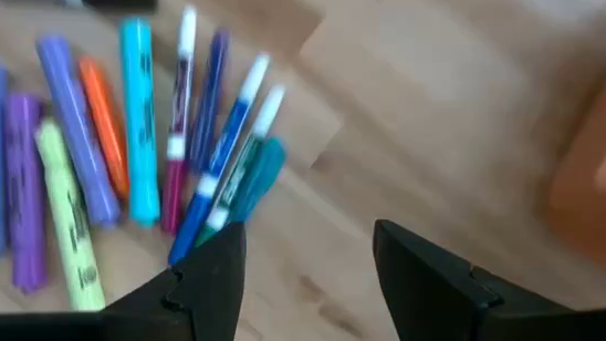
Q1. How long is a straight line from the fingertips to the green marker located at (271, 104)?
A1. The gap is 125mm.

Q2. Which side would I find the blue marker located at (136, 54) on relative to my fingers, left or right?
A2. From what I can see, left.

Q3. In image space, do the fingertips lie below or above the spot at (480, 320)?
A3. In the frame, the fingertips are above the spot at (480, 320).

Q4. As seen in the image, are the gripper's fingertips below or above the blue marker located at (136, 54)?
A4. The gripper's fingertips appear below the blue marker located at (136, 54) in the image.

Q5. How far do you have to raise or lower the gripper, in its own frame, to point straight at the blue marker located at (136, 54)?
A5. The up/down offset of the blue marker located at (136, 54) from the tool axis, in the gripper frame, is 47mm up.

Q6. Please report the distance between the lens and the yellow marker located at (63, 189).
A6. The camera is 215mm from the yellow marker located at (63, 189).

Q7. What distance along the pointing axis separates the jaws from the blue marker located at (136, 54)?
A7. Approximately 126mm.

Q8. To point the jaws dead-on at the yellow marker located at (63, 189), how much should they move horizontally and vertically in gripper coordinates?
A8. To center the yellow marker located at (63, 189) on the tool axis, the gripper moves 141mm to the left and 29mm down.

